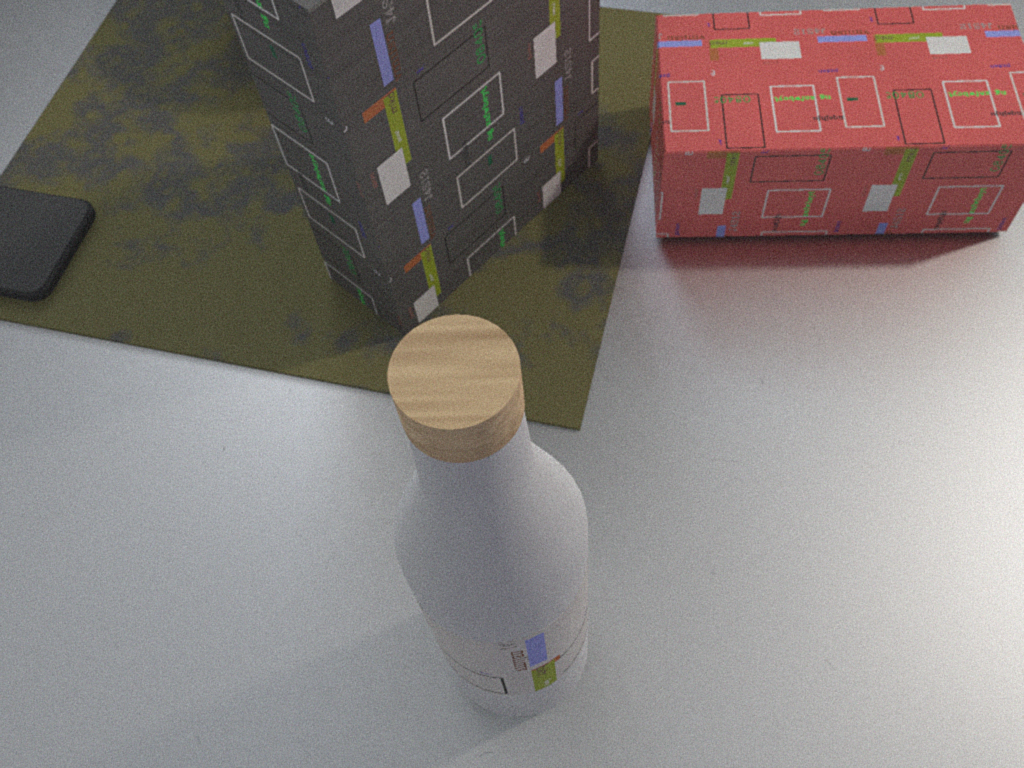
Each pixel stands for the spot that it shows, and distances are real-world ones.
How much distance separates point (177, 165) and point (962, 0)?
1.603 feet

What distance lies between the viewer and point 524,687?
357mm

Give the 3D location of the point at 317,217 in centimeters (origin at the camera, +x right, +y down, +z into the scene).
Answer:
(-9.3, -8.0, 46.3)

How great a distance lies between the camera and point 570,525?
0.924 feet

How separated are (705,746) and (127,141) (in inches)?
18.39

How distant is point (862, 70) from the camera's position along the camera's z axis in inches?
18.89

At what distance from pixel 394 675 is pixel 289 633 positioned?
52 millimetres

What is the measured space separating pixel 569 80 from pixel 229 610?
298 millimetres

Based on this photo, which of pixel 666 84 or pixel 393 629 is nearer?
pixel 393 629

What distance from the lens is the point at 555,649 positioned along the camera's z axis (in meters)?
0.331

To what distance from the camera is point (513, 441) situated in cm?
23.0

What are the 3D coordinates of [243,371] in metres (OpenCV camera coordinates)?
(-0.138, -0.006, 0.496)

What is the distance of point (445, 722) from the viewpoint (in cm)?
40.2

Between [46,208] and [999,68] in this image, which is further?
[46,208]

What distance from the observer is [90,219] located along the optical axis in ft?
1.789

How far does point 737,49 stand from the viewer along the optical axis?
0.493 meters

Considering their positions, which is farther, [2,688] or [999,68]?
[999,68]
